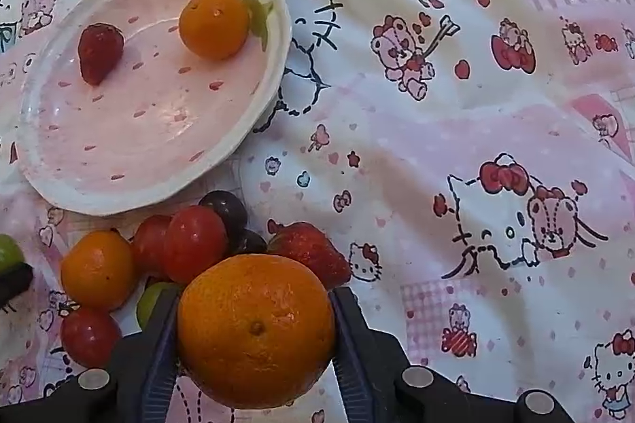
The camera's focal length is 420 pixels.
Operator: To centre the plate seen at (x=119, y=144) in view, should the wrist camera pan left or right?
Robot: left
Operator: Assuming they are the same real size, which would fill less of this camera's frame, the orange fruit seen at (x=255, y=316) or the strawberry seen at (x=300, y=243)?
Robot: the strawberry
Operator: Which side edge of the frame is the plate seen at (x=119, y=144) farthest from: left or right?
Robot: right
